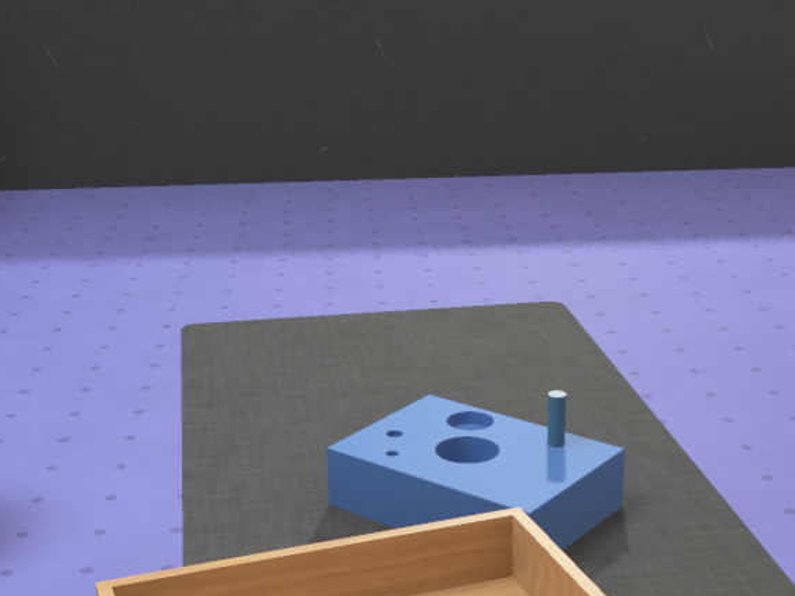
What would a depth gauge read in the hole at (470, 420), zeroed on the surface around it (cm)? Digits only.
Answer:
1
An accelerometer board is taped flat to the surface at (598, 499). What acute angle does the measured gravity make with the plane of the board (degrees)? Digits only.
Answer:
0
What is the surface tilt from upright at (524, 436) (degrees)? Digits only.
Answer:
90
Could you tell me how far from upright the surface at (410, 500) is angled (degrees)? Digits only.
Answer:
0
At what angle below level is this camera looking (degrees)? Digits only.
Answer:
18
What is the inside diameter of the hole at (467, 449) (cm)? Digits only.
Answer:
4
